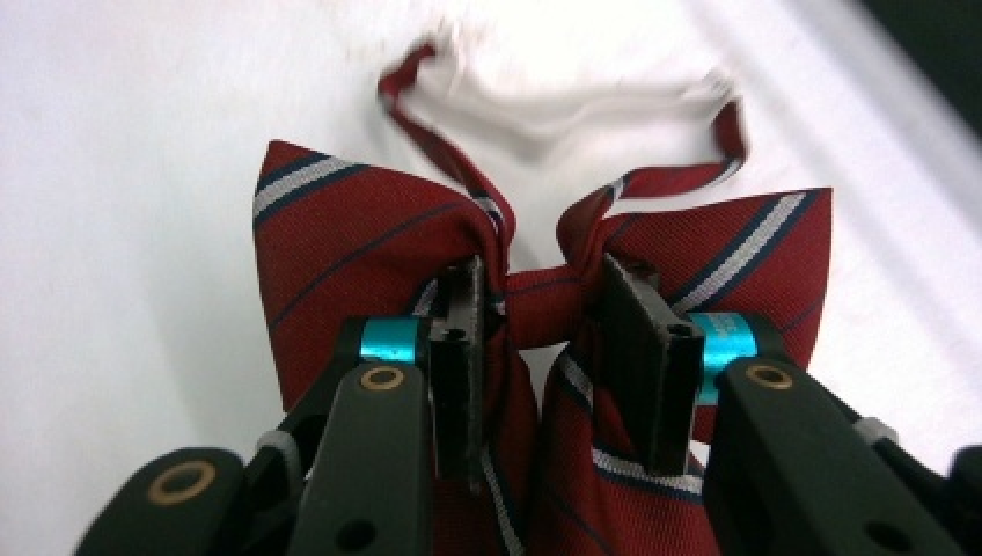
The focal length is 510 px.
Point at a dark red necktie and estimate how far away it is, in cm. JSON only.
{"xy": [362, 228], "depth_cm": 9.7}
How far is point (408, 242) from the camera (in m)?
0.098
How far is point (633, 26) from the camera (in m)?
0.180
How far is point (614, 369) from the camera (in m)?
0.090
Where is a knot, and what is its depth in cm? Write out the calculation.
Position in the image: (543, 293)
Endpoints: (540, 269), (550, 343)
Apparent span = sqrt((550 - 540)^2 + (343 - 269)^2) = 75 px
True span ≈ 1.5 cm
Depth = focal length * true span / apparent span = 510 * 1.5 / 75 = 10.2 cm
